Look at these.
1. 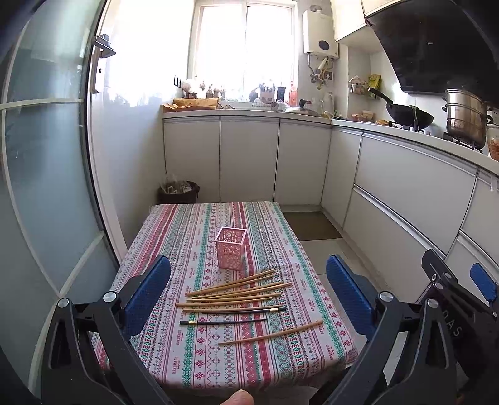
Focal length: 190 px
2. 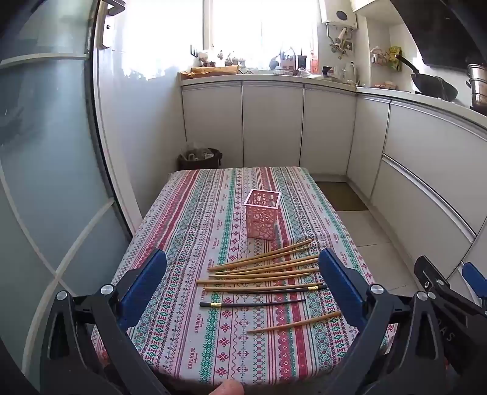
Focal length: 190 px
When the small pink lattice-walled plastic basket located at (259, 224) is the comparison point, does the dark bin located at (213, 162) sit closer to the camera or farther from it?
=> farther
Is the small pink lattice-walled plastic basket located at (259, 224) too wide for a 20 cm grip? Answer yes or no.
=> No.
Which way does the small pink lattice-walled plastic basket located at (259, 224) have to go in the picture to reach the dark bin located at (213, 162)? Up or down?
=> up
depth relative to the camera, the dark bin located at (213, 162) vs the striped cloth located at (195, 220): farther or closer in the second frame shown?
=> farther
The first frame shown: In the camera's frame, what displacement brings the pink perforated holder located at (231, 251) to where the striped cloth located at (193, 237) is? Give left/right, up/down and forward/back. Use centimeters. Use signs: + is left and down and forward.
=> 15.3, -1.0, 16.0
